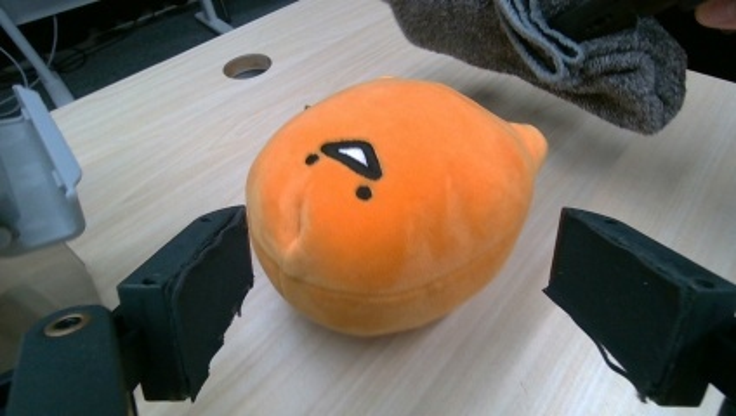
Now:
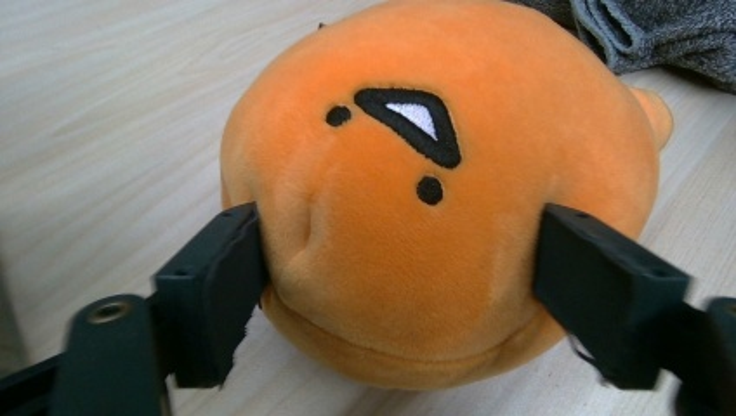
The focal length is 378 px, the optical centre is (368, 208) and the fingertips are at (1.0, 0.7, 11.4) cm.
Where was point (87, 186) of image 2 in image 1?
[149, 235]
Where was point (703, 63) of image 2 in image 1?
[624, 82]
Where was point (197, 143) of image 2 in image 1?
[226, 197]
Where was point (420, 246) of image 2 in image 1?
[359, 223]
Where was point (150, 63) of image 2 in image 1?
[187, 144]
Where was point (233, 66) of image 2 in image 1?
[247, 140]
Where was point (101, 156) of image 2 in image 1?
[158, 214]
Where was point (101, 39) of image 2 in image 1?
[150, 131]
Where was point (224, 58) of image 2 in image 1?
[241, 134]
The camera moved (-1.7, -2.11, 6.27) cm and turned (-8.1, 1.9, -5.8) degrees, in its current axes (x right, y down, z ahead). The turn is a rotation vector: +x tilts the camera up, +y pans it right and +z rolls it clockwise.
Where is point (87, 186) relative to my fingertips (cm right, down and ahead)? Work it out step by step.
Match in image 1: (149, 235)
Lens distortion: small
Without the rotation = (149, 235) rotated by (8.1, -1.9, 5.8) degrees = (132, 158)
Shift in x = 132 − 87 = 45 px
Pixels from centre = 132 − 368 = -236 px
Depth = (focal length × move right − pixels from centre × move ahead) ÷ shift = (378 × (-1.7) − (-236) × 6.27) ÷ 45 = (-642.6 − (-1479.72)) ÷ 45 = 837.12 ÷ 45 = 18.6 cm
Right of the camera ≈ -14.0 cm
Down from the camera ≈ -1.1 cm
Offset = (right, down, depth) − fingertips = (-14.0, -1.1, 18.6) − (1.0, 0.7, 11.4) = (-15.0, -1.8, 7.2) cm
Is that point where the fingertips would close? no
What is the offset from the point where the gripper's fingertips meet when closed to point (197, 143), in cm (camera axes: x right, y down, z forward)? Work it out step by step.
Match in image 1: (226, 197)
Lens distortion: small
Without the rotation = (226, 197) rotated by (8.1, -1.9, 5.8) degrees = (214, 127)
Shift in x = 214 − 197 = 17 px
Pixels from centre = 214 − 368 = -154 px
Depth = (focal length × move right − pixels from centre × move ahead) ÷ shift = (378 × (-1.7) − (-154) × 6.27) ÷ 17 = (-642.6 − (-965.58)) ÷ 17 = 322.98 ÷ 17 = 19.0 cm
Right of the camera = (x − centre x) × depth ÷ focal length = (197 − 368) × 19.0 ÷ 378 = -8.6 cm
Down from the camera = (y − centre y) × depth ÷ focal length = (143 − 208) × 19.0 ÷ 378 = -3.3 cm
Offset = (right, down, depth) − fingertips = (-8.6, -3.3, 19.0) − (1.0, 0.7, 11.4) = (-9.6, -4.0, 7.6) cm
Is that point where the fingertips would close? no
